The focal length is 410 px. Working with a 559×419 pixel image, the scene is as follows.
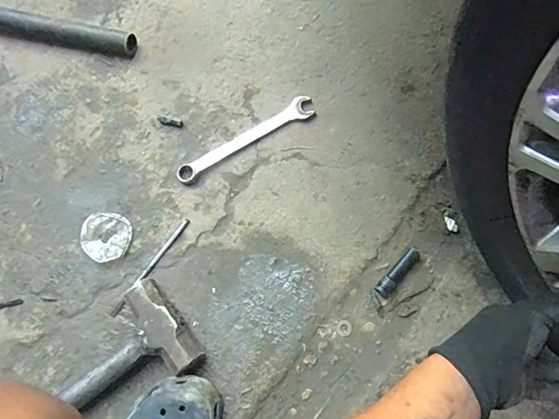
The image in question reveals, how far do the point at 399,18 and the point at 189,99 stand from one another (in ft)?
1.177

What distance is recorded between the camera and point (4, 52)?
26.98 inches

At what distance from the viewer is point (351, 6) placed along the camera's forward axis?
65.4 centimetres

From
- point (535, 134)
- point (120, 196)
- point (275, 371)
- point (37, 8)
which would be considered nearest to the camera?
point (535, 134)

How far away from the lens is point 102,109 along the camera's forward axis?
65.2cm

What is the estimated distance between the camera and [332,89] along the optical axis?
2.049 feet

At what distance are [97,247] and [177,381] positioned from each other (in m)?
0.220

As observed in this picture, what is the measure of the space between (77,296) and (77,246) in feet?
0.230

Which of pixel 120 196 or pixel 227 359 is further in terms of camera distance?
pixel 120 196

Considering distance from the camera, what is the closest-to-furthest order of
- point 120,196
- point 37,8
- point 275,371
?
point 275,371, point 120,196, point 37,8

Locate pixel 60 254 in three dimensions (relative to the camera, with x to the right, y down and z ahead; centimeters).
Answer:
(-31.4, 6.4, 59.4)

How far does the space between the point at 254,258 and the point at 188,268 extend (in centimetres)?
9.4

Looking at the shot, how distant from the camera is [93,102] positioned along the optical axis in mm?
656

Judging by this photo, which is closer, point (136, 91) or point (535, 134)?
point (535, 134)

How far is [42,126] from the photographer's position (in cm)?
65.6

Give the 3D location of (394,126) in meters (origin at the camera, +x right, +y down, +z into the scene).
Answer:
(0.173, -0.124, 0.603)

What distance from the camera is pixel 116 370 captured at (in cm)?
51.2

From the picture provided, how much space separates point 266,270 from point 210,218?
11.2 centimetres

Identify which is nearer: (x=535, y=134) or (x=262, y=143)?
(x=535, y=134)

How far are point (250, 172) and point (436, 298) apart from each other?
0.312 m

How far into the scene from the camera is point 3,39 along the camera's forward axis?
691 mm

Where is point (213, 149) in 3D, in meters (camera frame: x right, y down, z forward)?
(-0.099, -0.092, 0.618)

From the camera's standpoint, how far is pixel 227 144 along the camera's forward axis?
24.23 inches
